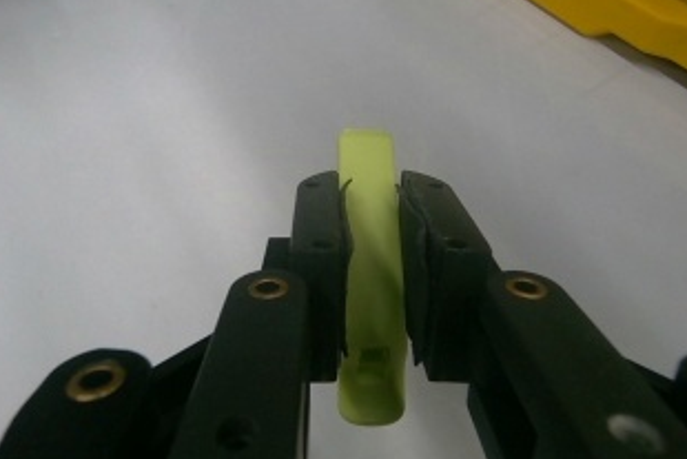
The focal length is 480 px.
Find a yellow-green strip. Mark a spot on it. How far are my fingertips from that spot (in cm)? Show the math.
Where the fingertips would meet: at (369, 229), depth ≈ 11.2 cm
Yellow-green strip: at (371, 269), depth ≈ 9.0 cm
Forward = object depth - fingertip depth = 9.0 - 11.2 = -2.2 cm
Right of the fingertips ≈ -0.1 cm
Down from the fingertips ≈ 0.6 cm
Distance = √(forward² + right² + down²) = √((-2.2)² + (-0.1)² + 0.6²) = 2.3 cm
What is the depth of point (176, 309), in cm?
14.8
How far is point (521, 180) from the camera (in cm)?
16.8
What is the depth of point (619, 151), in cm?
17.3
